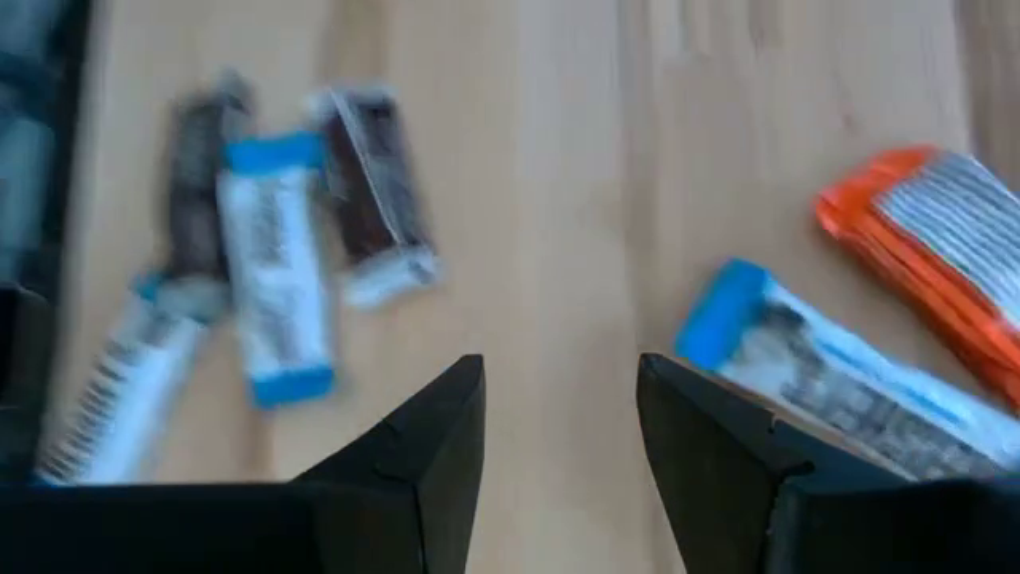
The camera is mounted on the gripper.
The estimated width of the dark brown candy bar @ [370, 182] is 0.030 m.
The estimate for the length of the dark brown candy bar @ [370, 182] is 0.076 m.
